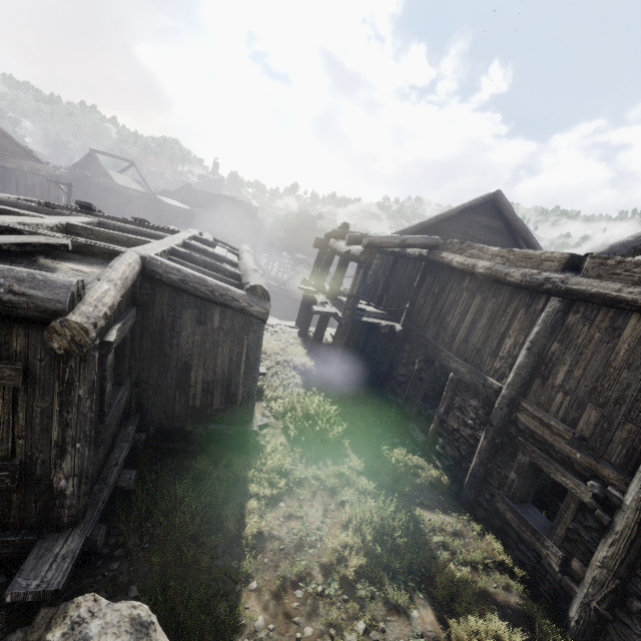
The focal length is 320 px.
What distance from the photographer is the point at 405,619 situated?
14.6 feet

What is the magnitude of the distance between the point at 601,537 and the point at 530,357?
9.48 feet

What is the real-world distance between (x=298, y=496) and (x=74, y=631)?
12.4 ft

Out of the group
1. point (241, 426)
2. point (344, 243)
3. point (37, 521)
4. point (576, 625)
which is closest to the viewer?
point (37, 521)

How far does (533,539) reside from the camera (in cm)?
543

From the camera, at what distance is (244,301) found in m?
6.09

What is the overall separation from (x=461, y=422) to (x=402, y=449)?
163 cm

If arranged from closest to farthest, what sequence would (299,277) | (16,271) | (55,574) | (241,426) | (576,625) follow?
(16,271) → (55,574) → (576,625) → (241,426) → (299,277)

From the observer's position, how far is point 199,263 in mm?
7762

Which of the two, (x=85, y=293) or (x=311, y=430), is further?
(x=311, y=430)

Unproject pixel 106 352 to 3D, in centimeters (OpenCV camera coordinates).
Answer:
(-275, 41, 412)

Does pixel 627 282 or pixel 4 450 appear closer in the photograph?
pixel 4 450

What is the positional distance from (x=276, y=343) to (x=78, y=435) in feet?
32.9

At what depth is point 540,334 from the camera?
20.1ft

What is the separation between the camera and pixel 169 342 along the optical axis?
5.96 m

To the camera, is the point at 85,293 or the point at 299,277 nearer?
the point at 85,293

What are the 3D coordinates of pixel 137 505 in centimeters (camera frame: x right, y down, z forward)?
(-287, 290, 504)

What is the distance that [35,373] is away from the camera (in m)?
3.44

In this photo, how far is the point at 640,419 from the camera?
456cm

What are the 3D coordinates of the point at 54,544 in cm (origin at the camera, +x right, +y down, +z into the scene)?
(-309, 260, 372)

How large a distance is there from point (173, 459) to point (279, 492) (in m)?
2.14

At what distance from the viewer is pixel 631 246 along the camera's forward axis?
6.05m

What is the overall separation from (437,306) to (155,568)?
8.58m
